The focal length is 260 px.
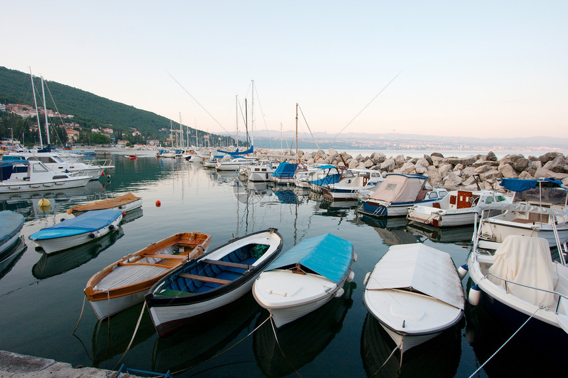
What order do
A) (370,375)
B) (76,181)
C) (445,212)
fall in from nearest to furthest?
1. (370,375)
2. (445,212)
3. (76,181)

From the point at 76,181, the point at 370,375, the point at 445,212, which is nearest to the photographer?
the point at 370,375

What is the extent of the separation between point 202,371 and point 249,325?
1678mm

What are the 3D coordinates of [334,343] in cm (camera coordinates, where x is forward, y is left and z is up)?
(619, -120, -366)

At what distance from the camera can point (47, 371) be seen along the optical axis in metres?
4.27

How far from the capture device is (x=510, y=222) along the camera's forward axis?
11164 mm

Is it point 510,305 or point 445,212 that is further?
point 445,212

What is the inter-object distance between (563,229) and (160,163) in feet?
211

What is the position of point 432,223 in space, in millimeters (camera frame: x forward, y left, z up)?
(16109, -9177, -2157)

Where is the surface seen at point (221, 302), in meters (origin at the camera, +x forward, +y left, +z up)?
(6.76, 1.61, -2.94)

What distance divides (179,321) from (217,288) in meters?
1.09

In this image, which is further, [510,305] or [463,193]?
[463,193]

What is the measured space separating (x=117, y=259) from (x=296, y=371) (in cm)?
897

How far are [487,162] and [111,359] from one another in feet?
127

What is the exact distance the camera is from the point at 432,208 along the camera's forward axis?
1591 cm

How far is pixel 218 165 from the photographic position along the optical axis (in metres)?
46.3

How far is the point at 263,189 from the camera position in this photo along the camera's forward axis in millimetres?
29250

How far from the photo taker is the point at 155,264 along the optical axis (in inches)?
312

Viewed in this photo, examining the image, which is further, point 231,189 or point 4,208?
point 231,189

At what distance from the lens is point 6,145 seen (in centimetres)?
6131

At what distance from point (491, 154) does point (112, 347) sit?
40.7 m

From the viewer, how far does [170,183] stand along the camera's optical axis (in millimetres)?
31328

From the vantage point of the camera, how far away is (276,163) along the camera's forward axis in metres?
55.5
